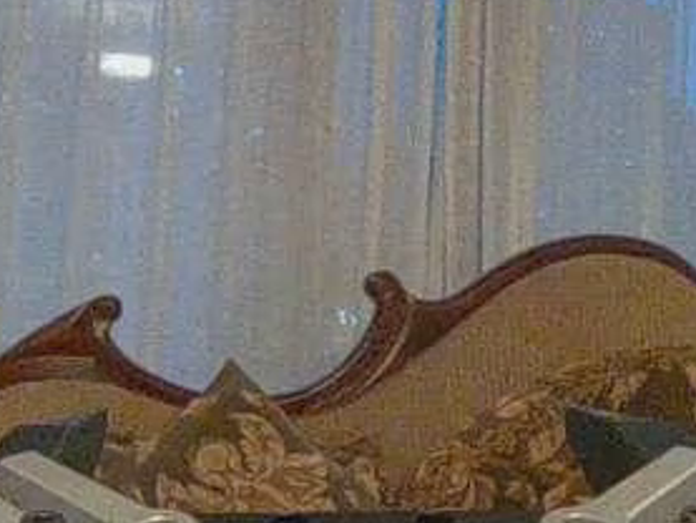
Pixel (x=116, y=287) appears at a camera distance of 2.55 meters.
Looking at pixel (x=129, y=232) and pixel (x=473, y=292), what sits nearer the lens is pixel (x=473, y=292).
From pixel (x=473, y=292) to pixel (x=164, y=192) it is 0.91 meters.
Between pixel (x=327, y=54) and pixel (x=375, y=370), the one that lies farther from the camera is pixel (x=327, y=54).
Out of pixel (x=629, y=260) and pixel (x=164, y=192), closest to the camera is pixel (x=629, y=260).
The actual distance between pixel (x=327, y=54) and pixel (x=116, y=287) is close to 0.84 meters.
